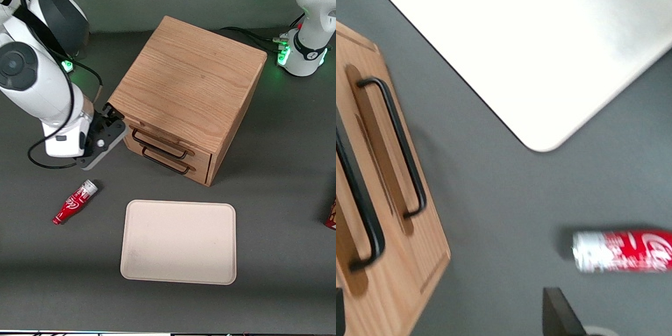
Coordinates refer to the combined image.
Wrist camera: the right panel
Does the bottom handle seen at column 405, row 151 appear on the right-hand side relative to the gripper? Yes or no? no
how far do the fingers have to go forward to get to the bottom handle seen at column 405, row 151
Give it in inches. 10 inches
